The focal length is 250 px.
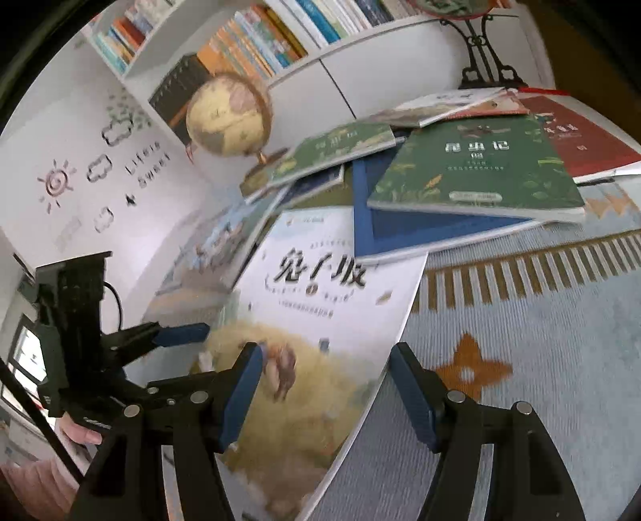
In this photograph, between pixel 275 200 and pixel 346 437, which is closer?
pixel 346 437

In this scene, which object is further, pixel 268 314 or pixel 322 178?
pixel 322 178

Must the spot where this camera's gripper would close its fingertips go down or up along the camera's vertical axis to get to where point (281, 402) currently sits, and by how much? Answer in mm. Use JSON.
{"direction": "down", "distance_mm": 37}

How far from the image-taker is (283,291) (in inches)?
7.73

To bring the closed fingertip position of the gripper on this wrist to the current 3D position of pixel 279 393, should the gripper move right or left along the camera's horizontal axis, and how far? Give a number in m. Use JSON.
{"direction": "left", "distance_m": 0.029}

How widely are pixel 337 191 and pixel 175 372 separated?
266 mm

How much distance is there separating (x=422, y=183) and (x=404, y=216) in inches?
1.61

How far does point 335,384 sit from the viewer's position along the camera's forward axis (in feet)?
0.432

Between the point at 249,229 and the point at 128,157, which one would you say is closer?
the point at 249,229

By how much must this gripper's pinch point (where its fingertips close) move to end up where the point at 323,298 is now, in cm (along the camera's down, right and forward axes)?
(-2.7, -0.1, 4.3)

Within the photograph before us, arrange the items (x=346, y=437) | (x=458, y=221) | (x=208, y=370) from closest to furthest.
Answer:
1. (x=346, y=437)
2. (x=458, y=221)
3. (x=208, y=370)

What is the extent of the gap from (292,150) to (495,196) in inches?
16.48

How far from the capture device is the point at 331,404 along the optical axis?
0.410ft

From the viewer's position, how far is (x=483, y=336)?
4.11 inches

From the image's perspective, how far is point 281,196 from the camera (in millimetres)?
294

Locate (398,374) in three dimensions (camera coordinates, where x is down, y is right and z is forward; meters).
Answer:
(0.041, 0.034, 0.104)

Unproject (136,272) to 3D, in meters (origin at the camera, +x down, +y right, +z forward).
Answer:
(-0.086, -1.323, 1.373)

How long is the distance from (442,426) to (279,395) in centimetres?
10.5

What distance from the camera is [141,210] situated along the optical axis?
4.635ft

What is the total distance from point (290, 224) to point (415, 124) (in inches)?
7.80

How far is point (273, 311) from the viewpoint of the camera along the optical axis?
0.190 m

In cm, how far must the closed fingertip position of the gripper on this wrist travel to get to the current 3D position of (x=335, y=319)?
3.2

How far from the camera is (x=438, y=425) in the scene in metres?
0.065

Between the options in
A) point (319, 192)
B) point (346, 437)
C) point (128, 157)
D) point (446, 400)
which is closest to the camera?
point (446, 400)

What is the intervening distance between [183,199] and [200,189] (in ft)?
0.737

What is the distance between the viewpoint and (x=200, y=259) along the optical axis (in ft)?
1.280

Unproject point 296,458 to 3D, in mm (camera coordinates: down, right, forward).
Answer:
(96, -15, 111)
